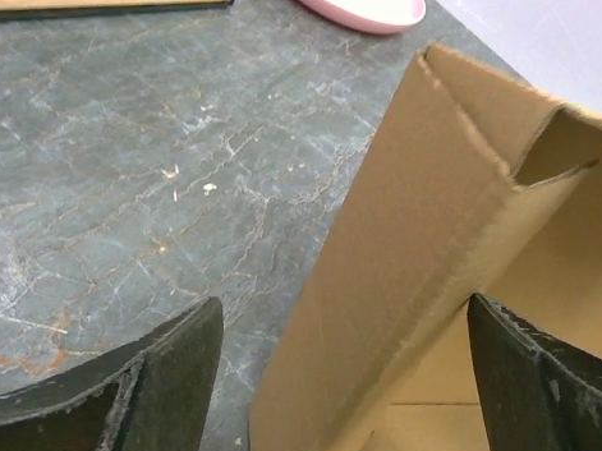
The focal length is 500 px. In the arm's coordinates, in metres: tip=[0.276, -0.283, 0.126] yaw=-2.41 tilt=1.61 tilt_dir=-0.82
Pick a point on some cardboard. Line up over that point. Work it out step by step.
Cardboard: pixel (487, 191)
Where the gripper would land: (345, 309)
Offset right in the image ≈ 0.005 m
Offset up in the image ≈ -0.010 m (measured parallel to the ground, though from here the point appears above the landing spot)
Image right, in the arm's axes = (cos(yaw), sin(yaw)) = (cos(-2.41), sin(-2.41)) = (-0.744, -0.668)
Image up, in the arm's axes = (-sin(yaw), cos(yaw)) = (0.668, -0.744)
Move = offset right * image right + offset up * image up = 0.005 * (-0.744, -0.668) + (-0.010) * (0.668, -0.744) = (-0.010, 0.004) m
Target = tip + move = (0.276, -0.283) + (-0.010, 0.004) = (0.266, -0.279) m
Length of the move = sqrt((-0.010)^2 + 0.004^2) = 0.011 m
Lined up before moving (within 0.02 m)? 0.011 < 0.02, so yes
